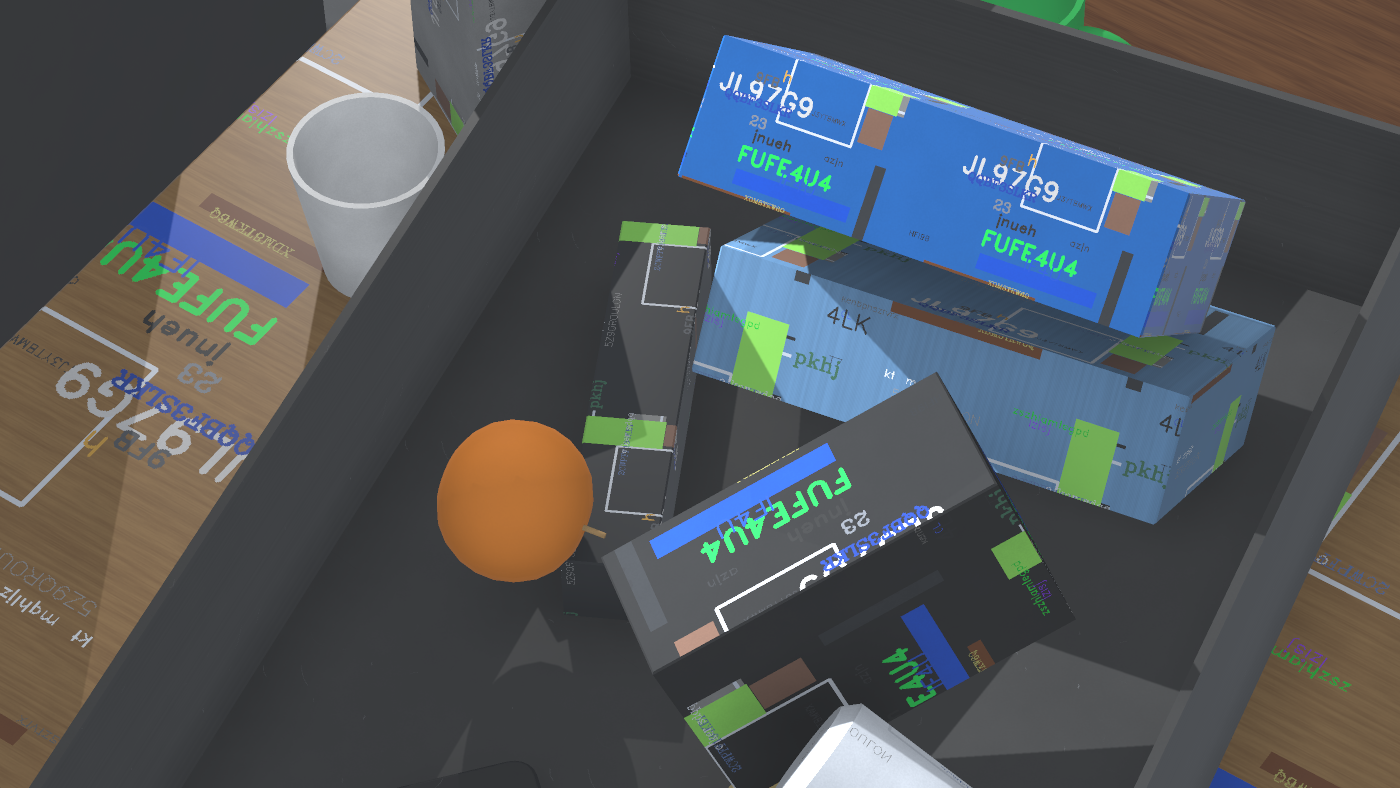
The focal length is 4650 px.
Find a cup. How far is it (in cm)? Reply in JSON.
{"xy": [360, 176], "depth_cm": 214.7}
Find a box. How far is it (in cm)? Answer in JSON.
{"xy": [961, 189], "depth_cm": 187.0}
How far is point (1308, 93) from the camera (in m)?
2.578
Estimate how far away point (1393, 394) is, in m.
2.091
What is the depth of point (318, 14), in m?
2.641
